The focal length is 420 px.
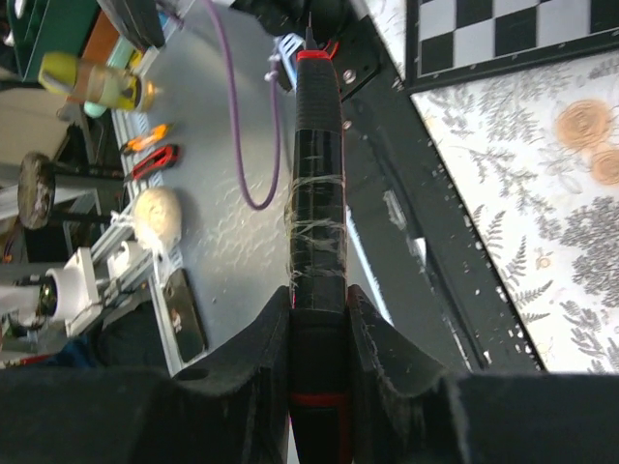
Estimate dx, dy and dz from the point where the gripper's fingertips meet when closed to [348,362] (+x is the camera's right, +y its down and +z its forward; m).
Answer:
(0.006, 0.015, -0.039)

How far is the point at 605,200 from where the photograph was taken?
32.0cm

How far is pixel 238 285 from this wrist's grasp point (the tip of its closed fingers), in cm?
48.8

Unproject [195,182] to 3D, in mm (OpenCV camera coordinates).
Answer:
(-188, -82, 700)

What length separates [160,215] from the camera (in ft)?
2.277

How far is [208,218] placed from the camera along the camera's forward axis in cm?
67.3

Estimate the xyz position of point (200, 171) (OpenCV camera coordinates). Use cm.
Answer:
(-17.7, -9.9, 69.1)

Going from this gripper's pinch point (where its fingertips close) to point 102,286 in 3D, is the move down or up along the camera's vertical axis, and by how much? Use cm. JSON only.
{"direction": "down", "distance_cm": 10.0}

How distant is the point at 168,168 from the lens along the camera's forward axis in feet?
2.483

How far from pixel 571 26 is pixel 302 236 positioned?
1.077 ft

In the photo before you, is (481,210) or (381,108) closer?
(481,210)

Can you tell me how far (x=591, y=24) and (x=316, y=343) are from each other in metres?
0.348

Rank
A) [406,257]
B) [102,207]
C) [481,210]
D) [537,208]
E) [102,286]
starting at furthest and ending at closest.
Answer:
[102,207] > [102,286] > [406,257] > [481,210] > [537,208]

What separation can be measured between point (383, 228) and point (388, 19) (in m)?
0.229

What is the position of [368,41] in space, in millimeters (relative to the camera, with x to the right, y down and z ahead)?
(65, -213, 465)

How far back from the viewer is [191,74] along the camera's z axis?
71.4 cm

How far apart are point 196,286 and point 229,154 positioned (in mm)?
224

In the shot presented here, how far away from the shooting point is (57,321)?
947 mm

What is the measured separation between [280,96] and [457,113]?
0.830ft

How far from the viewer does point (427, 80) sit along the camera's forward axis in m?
0.402

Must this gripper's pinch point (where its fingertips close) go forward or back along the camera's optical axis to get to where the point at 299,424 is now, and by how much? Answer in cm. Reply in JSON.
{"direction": "back", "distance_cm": 4.3}

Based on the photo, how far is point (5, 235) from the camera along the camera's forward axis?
8.188 feet

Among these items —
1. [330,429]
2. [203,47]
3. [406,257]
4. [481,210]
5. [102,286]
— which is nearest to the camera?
[330,429]

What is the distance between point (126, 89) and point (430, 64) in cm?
58.7

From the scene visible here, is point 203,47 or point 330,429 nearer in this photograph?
point 330,429

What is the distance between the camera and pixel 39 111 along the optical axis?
2653 mm

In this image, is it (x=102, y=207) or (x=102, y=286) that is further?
(x=102, y=207)
